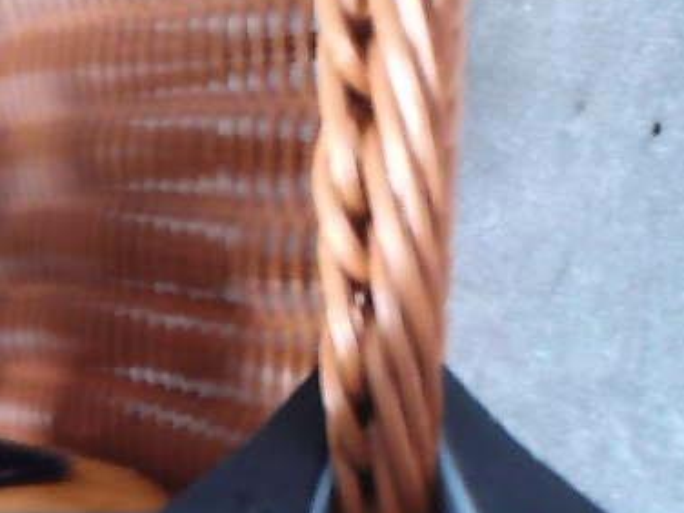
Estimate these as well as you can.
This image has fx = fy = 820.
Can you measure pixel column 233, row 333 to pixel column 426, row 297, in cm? 10.5
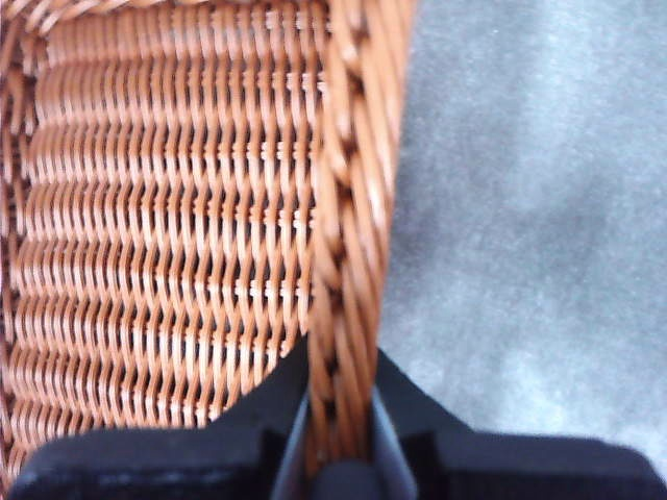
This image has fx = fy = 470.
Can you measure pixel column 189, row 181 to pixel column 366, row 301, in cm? 9.4
